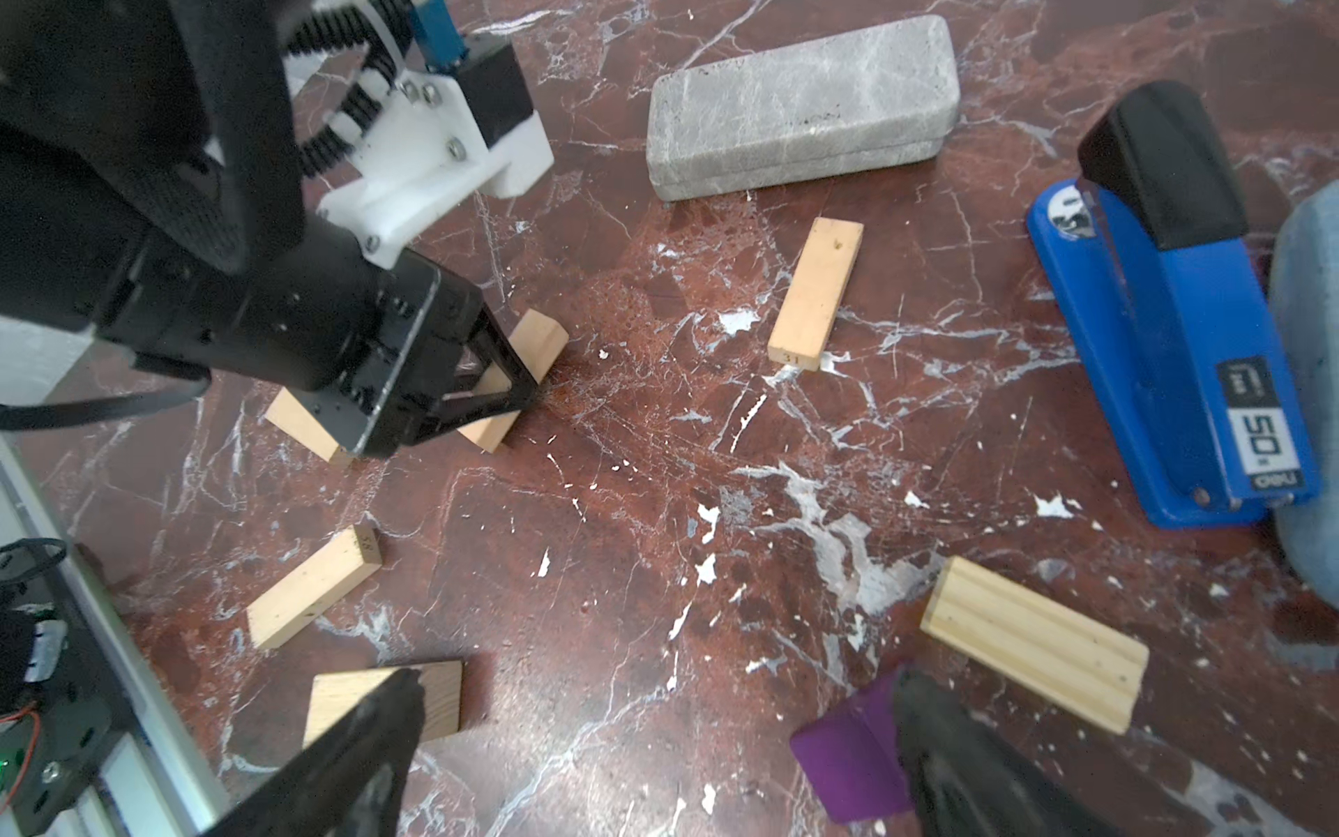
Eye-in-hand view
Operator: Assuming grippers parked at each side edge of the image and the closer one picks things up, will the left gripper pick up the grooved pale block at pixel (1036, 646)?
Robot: No.
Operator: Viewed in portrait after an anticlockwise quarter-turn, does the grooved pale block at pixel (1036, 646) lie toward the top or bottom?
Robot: Top.
